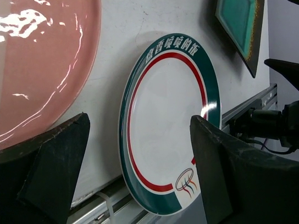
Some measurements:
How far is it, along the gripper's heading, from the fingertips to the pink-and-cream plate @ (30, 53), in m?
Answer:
around 0.026 m
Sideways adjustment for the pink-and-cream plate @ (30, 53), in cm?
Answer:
left: 7.0 cm
